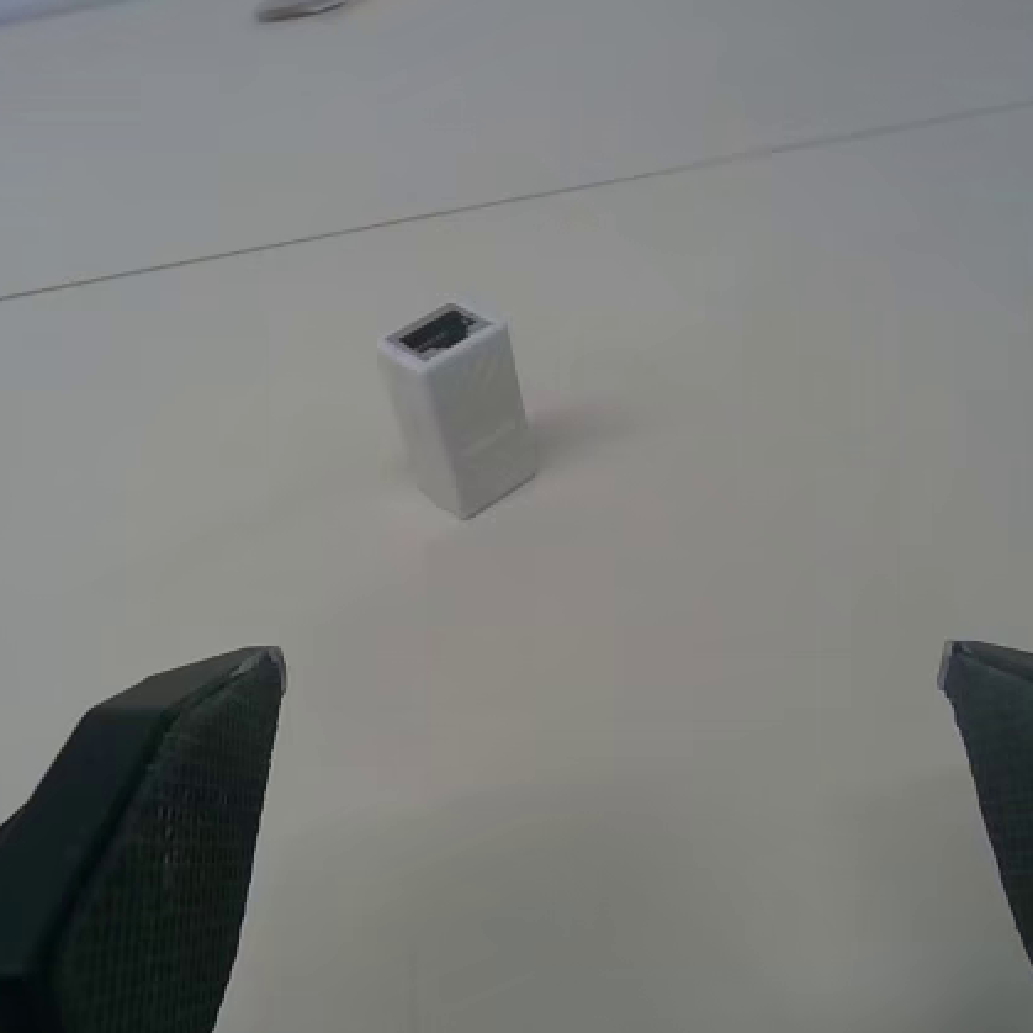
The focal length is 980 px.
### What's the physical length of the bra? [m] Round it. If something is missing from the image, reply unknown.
unknown

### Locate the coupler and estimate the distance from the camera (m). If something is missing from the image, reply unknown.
<457, 405>, 0.18 meters

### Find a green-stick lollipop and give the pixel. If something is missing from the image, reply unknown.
unknown

